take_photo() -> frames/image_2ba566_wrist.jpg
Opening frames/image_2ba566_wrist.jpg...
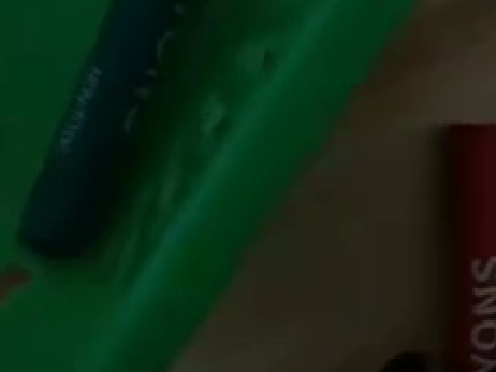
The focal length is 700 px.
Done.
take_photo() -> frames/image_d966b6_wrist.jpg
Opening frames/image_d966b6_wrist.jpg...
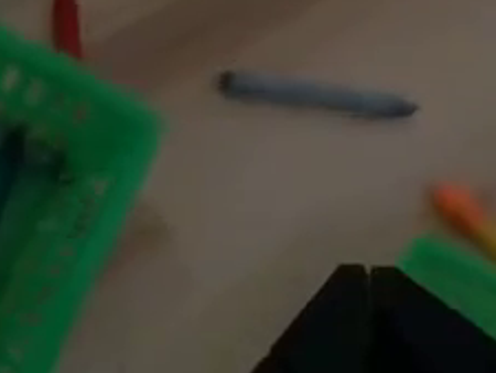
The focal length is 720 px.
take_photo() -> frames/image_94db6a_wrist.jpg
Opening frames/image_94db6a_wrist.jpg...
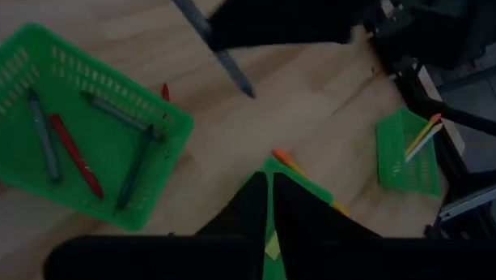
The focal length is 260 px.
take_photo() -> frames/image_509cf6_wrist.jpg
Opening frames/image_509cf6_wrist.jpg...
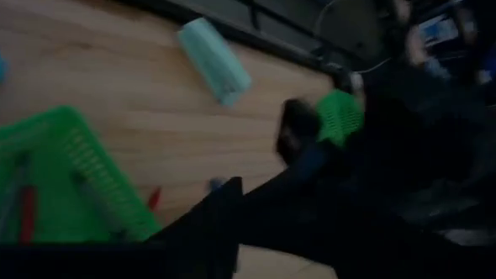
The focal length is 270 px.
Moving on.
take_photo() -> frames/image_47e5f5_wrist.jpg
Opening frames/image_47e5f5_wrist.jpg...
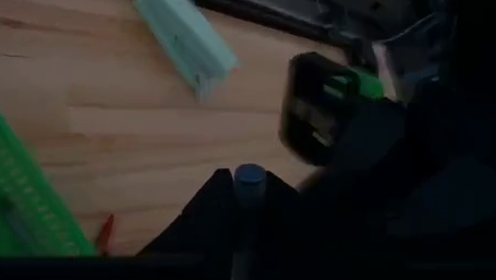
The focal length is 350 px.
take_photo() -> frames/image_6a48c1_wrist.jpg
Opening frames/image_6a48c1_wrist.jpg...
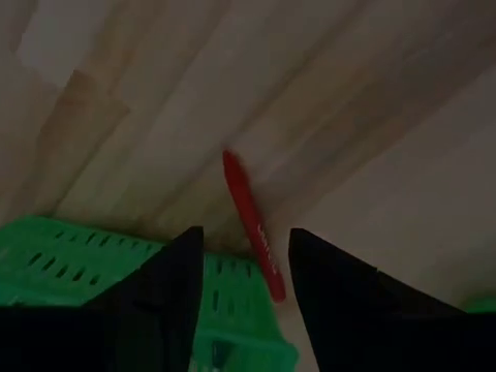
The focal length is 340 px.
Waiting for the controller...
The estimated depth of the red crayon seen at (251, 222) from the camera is 0.157 meters.
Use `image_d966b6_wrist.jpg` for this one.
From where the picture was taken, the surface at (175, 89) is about 0.263 meters away.
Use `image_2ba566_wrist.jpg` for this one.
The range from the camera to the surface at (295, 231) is 0.096 meters.
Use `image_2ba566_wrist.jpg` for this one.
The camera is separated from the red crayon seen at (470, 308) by 0.093 meters.
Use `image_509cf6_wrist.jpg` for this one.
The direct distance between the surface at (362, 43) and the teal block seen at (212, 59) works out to 3.420 meters.
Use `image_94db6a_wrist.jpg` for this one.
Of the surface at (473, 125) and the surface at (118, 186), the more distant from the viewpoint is the surface at (473, 125).
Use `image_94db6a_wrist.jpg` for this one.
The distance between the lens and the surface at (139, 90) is 0.237 meters.
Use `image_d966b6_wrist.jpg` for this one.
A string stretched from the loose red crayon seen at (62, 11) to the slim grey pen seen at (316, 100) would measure 0.101 meters.
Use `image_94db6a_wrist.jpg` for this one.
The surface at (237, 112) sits 0.357 meters from the camera.
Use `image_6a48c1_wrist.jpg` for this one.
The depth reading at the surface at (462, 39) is 0.122 meters.
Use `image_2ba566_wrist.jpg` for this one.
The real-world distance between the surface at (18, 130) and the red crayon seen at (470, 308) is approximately 0.063 meters.
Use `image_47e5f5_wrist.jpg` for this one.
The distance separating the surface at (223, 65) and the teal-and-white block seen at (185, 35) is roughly 0.047 meters.
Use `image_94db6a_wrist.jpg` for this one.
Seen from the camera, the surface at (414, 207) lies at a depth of 0.532 meters.
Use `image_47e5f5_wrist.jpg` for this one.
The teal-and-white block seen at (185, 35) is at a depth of 0.341 meters.
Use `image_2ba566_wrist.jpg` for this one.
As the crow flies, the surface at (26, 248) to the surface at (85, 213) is 0.009 meters.
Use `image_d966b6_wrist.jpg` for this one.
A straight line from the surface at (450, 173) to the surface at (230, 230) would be 0.109 meters long.
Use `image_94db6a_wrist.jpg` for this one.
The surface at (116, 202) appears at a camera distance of 0.255 meters.
